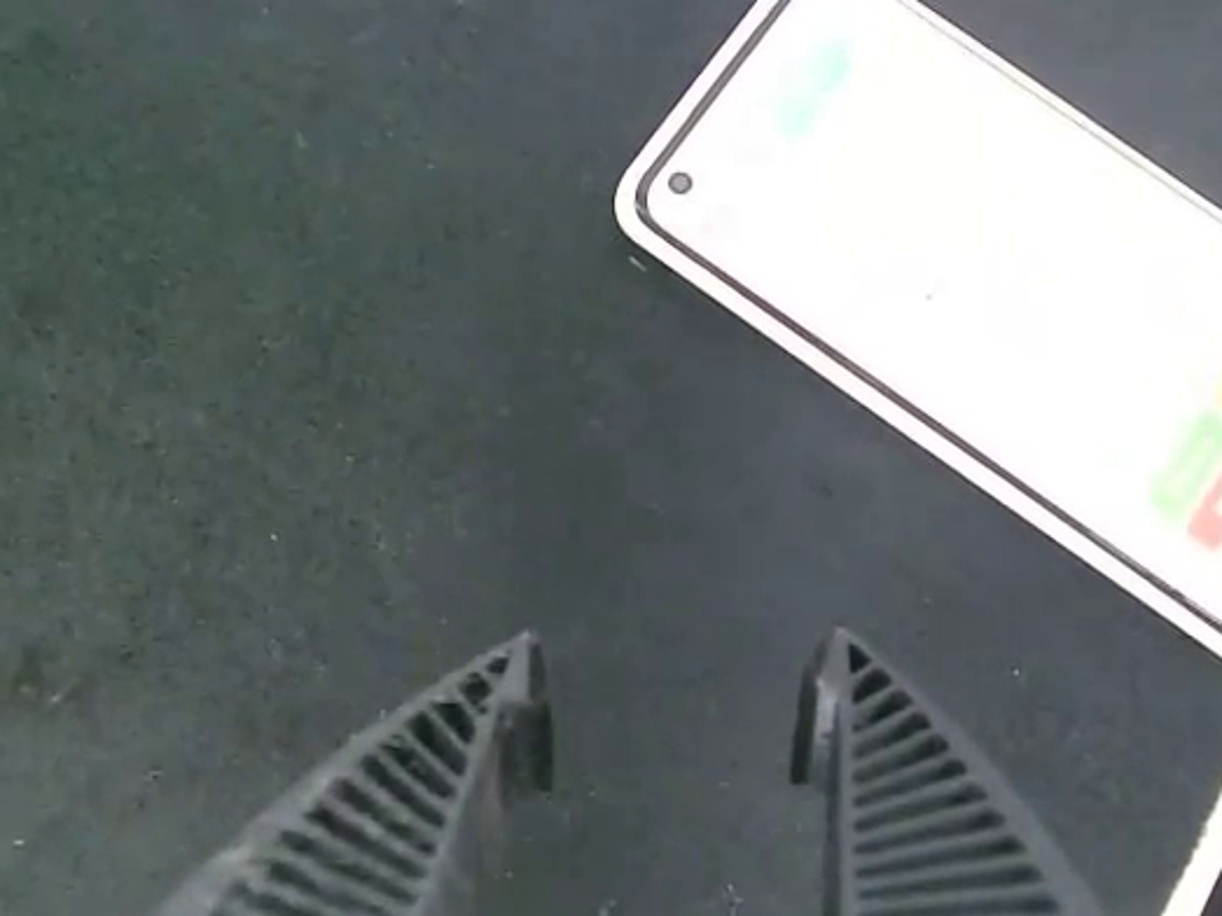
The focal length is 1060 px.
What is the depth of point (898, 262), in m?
0.213
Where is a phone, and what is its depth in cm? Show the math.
Location: (863, 181)
Edge pixels: (940, 457), (1146, 162)
Size in pixels = sqrt((1146 - 940)^2 + (457 - 162)^2) = 360 px
True size: about 7.5 cm
Depth = focal length * true size / size in pixels = 1060 * 7.5 / 360 = 22.1 cm
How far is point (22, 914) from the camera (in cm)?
19.4
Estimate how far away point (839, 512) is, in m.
0.208
